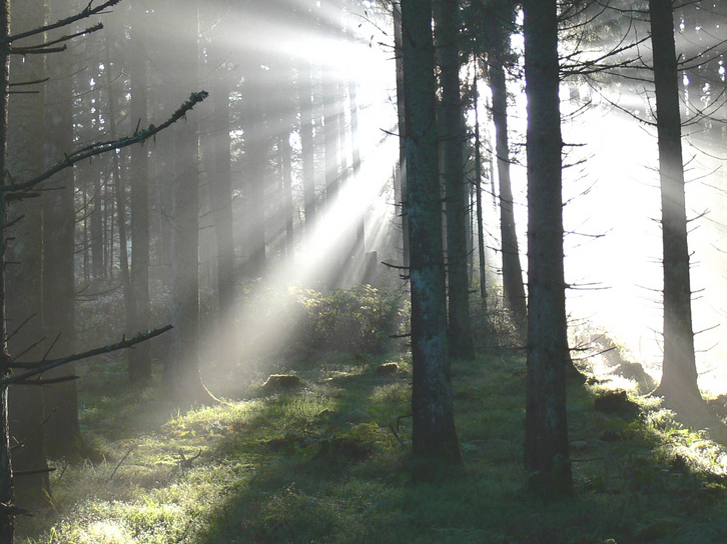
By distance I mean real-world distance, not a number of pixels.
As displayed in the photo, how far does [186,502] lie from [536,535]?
3.55m

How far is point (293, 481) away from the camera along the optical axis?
8731 mm

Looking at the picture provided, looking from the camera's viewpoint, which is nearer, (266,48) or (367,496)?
(367,496)

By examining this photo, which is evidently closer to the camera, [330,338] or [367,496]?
[367,496]

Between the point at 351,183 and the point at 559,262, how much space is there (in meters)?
38.1

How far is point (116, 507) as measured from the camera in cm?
786

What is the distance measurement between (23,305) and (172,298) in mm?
5087

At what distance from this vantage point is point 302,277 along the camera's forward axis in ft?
107

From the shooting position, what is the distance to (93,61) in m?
18.5

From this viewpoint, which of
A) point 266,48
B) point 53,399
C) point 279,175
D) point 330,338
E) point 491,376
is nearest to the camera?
point 53,399

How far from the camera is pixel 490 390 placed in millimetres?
13720

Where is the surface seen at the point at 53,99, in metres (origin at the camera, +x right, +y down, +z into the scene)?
(-3.94, -2.28, 10.40)

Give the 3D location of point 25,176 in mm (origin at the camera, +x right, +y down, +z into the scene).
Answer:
(-3349, -1004, 8236)

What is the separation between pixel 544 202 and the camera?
7.73 m

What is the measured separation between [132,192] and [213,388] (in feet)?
15.3

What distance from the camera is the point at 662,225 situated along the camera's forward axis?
11.0 meters

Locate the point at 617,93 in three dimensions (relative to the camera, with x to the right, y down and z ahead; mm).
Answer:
(8987, -6313, 25520)

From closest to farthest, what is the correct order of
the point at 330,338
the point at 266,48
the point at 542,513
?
the point at 542,513
the point at 330,338
the point at 266,48

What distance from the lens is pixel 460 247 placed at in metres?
17.1

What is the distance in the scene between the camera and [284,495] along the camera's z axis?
26.6 ft

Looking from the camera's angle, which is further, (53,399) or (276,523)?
(53,399)

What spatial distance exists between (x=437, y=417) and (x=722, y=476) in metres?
3.14

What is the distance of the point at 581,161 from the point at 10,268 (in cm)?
670
